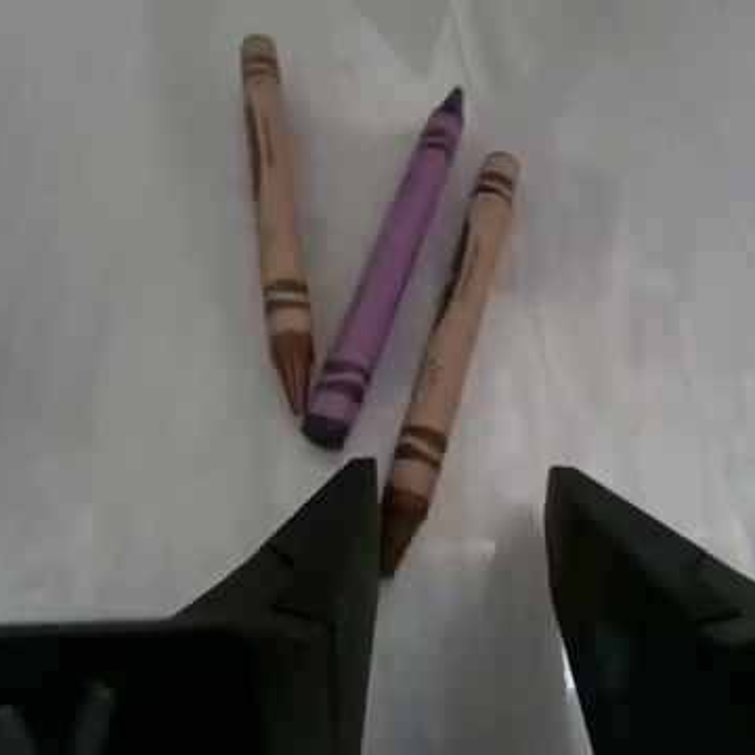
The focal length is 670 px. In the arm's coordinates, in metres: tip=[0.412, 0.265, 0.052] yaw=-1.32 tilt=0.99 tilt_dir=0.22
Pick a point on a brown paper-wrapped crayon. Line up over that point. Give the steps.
Brown paper-wrapped crayon: at (428, 420)
Going straight down, the gripper lands at: (461, 516)
Gap right in the picture ≈ -0.006 m
Gap up in the picture ≈ 0.014 m
Picture right, in the arm's axes = (cos(yaw), sin(yaw)) = (cos(-1.32), sin(-1.32)) = (0.248, -0.969)
Picture up, in the arm's axes = (-sin(yaw), cos(yaw)) = (0.969, 0.248)
Move = gap right × picture right + gap up × picture up = -0.006 × (0.248, -0.969) + 0.014 × (0.969, 0.248) = (0.012, 0.009) m
New position = tip + move = (0.412, 0.265) + (0.012, 0.009) = (0.424, 0.274) m
Length of the move = √(0.012² + 0.009²) = 0.015 m
Already lined up (within 0.02 m)? 0.015 < 0.02, so yes
